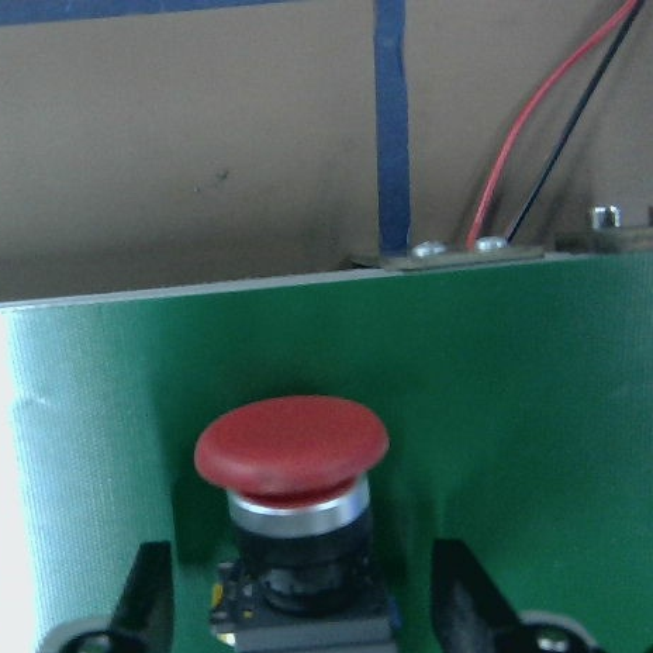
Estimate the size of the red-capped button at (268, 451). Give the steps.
True size ≈ 4.0 cm
Edges: (196, 451), (386, 451)
Size in pixels = 386 − 196 = 190 px
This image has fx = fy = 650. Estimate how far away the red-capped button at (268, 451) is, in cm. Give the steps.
Depth = focal length × true size ÷ size in pixels = 650 × 4.0 ÷ 190 = 13.7 cm
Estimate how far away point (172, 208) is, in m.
0.22
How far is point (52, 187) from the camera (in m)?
0.22
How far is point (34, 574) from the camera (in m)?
0.17
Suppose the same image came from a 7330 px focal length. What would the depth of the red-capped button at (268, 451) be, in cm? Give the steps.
Depth = focal length × true size ÷ size in pixels = 7330 × 4.0 ÷ 190 = 154.3 cm
